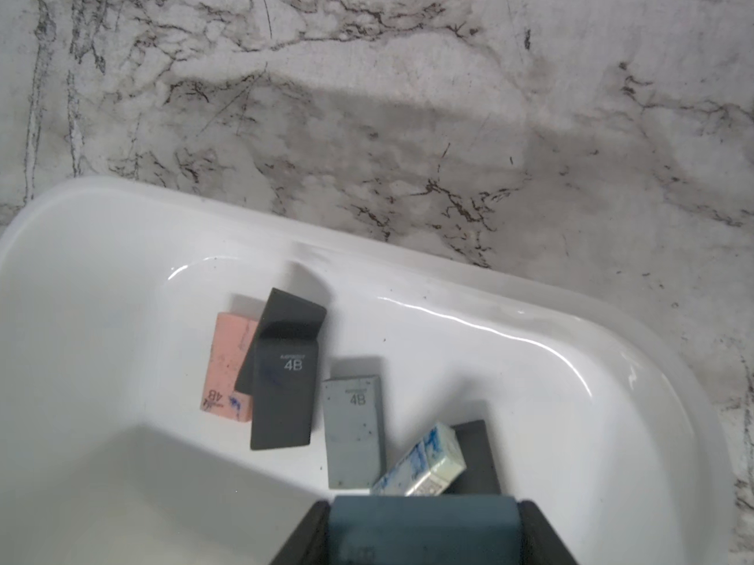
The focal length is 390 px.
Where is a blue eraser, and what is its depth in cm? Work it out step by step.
Pixel: (420, 552)
Endpoints: (329, 553), (520, 553)
Size in pixels = 520 - 329 = 191 px
Physical size ~ 4.0 cm
Distance = focal length * physical size / size in pixels = 390 * 4.0 / 191 = 8.2 cm
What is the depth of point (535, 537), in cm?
8.0
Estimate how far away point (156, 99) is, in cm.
20.5
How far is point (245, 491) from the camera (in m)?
0.190
